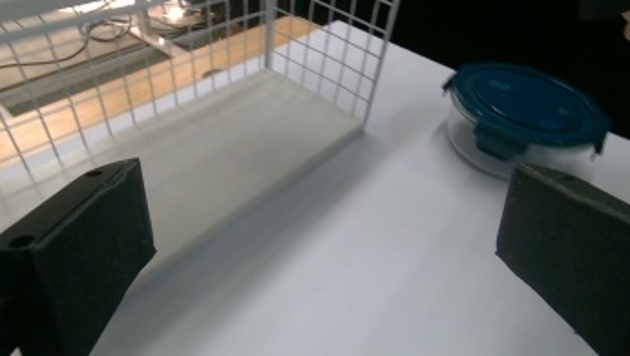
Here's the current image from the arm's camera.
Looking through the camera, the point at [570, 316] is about 0.08m away.
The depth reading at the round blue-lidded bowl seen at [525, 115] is 0.39m.
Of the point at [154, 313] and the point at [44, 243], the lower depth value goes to the point at [44, 243].
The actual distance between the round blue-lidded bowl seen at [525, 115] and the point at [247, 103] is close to 0.28m.
